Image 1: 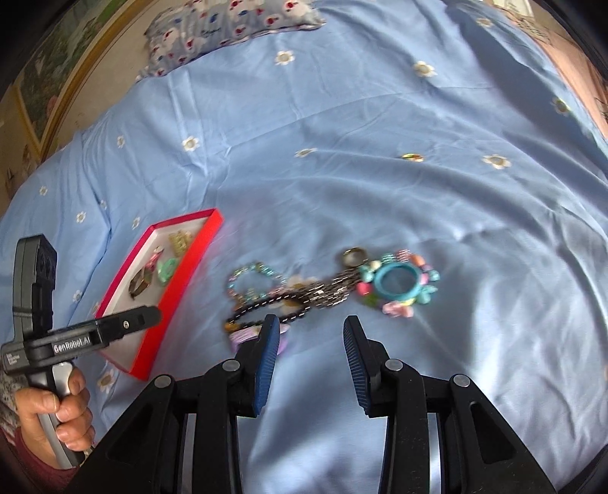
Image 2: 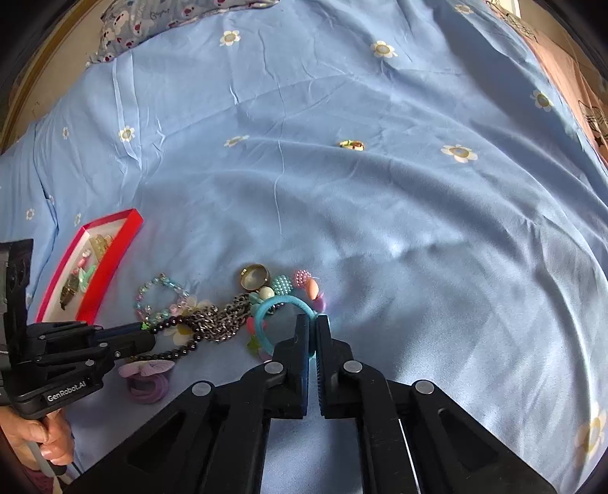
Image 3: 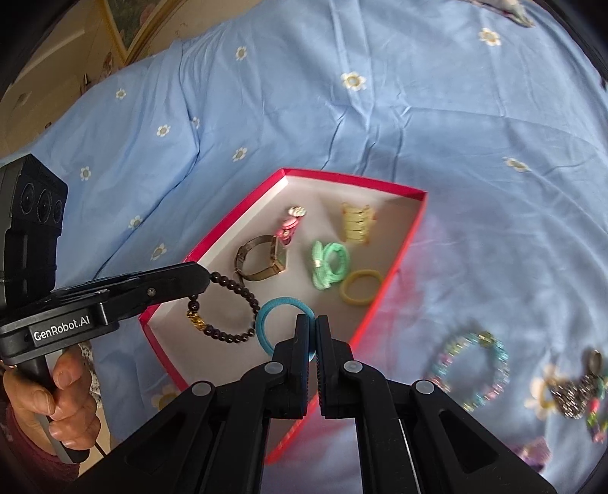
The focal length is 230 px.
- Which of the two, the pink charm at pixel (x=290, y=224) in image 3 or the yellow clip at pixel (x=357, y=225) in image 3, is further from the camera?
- The pink charm is the more distant one.
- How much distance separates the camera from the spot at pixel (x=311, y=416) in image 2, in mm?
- 99 mm from the camera.
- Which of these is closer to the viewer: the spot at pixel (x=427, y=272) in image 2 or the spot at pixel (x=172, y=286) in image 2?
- The spot at pixel (x=427, y=272) in image 2 is nearer the lens.
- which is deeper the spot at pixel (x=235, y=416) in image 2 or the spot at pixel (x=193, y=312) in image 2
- Looks like the spot at pixel (x=193, y=312) in image 2.
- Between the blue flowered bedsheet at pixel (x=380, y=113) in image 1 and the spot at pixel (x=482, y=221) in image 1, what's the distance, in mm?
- That's roughly 325 mm.
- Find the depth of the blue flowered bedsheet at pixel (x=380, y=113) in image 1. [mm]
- Roughly 384 mm.
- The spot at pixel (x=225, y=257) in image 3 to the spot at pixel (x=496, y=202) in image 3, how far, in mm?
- Looks like 335 mm.
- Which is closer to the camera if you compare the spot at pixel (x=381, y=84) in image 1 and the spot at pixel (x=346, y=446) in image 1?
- The spot at pixel (x=346, y=446) in image 1 is the nearer one.
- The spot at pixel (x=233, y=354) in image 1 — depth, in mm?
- Roughly 186 mm from the viewpoint.
